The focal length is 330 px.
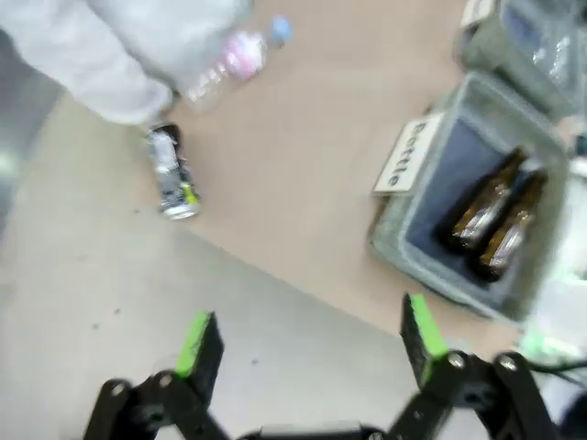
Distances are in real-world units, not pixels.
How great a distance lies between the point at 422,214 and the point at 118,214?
1221 mm

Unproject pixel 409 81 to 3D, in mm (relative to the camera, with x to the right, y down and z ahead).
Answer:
(170, -212, 439)

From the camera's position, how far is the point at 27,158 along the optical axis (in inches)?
48.57

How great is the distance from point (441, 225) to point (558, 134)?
0.331m

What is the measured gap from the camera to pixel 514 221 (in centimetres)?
37.9

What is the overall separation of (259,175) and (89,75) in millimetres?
245

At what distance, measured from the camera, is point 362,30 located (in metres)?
0.443

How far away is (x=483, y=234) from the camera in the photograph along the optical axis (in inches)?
14.88

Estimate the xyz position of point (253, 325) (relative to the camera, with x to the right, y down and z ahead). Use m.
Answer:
(-0.156, 0.390, 1.242)

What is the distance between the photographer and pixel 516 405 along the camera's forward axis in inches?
2.54

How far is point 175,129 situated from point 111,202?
107.1 cm

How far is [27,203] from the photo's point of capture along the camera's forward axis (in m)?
1.215

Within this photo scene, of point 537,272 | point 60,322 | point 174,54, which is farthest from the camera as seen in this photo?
point 60,322

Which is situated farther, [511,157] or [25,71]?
[25,71]

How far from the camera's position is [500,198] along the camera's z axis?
1.256ft

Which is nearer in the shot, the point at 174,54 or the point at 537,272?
the point at 537,272

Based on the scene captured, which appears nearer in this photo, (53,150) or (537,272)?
(537,272)

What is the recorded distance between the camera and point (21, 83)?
4.152ft

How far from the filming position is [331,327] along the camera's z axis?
1257 millimetres

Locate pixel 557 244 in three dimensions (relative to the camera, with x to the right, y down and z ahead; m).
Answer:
(0.356, 0.026, 0.350)

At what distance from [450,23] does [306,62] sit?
28.1cm

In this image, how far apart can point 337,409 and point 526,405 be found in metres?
1.379

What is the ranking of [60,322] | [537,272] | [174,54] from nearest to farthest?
1. [537,272]
2. [174,54]
3. [60,322]
